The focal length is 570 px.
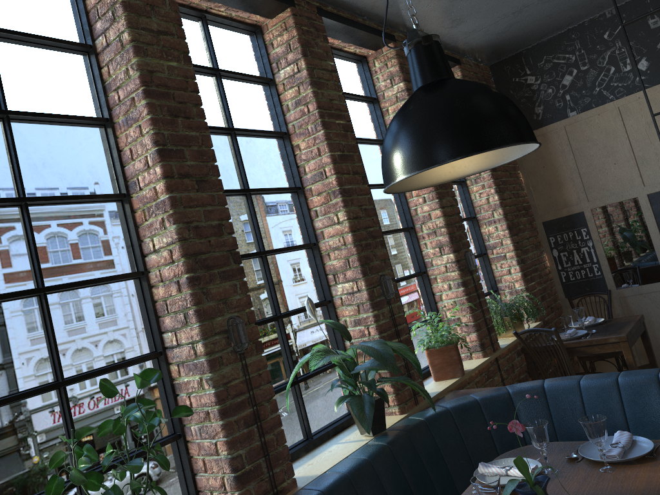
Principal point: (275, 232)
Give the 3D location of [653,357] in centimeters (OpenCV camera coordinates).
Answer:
(299, 99, 450)

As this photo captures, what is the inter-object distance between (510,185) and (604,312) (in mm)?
1457

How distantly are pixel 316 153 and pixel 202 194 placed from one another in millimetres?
1071

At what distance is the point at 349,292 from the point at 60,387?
1687 mm

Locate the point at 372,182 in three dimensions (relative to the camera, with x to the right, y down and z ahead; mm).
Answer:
(684, -361, 4044)

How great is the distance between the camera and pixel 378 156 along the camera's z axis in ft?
13.8

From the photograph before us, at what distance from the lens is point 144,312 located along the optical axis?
7.81 feet

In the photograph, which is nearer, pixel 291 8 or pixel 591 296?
pixel 291 8

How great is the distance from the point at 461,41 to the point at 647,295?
2.78m

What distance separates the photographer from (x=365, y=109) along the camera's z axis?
4.25 m

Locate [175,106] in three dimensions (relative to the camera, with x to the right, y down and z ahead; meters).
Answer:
(-0.43, -0.54, 2.42)

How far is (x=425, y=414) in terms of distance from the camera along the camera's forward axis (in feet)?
9.62

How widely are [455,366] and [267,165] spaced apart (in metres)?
1.74

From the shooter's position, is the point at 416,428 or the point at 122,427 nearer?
the point at 122,427

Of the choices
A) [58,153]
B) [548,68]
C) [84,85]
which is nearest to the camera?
[58,153]

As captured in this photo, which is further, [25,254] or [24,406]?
[25,254]

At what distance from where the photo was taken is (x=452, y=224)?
4.16 m

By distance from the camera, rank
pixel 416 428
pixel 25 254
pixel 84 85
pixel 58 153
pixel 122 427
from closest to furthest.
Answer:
pixel 122 427 < pixel 25 254 < pixel 58 153 < pixel 84 85 < pixel 416 428

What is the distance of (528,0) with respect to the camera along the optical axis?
14.5 ft

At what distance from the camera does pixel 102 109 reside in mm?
2483

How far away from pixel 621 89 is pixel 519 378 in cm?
276

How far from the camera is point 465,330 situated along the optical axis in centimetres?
405

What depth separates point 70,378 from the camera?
2.04 m
